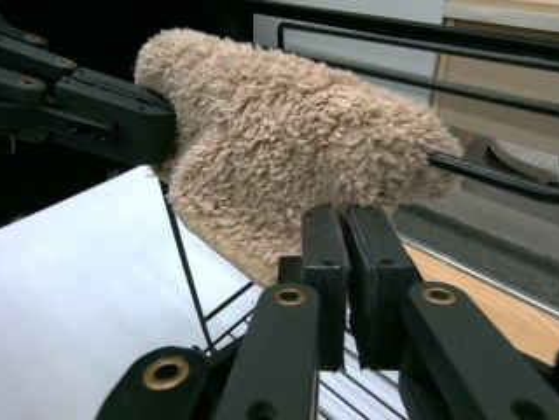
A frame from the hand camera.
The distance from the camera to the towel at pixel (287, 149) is 13.8 centimeters.
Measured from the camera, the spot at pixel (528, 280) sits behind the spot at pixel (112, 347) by 77.1 centimeters.
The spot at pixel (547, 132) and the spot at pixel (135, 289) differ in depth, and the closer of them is the spot at pixel (135, 289).
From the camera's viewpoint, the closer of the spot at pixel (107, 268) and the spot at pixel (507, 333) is the spot at pixel (507, 333).
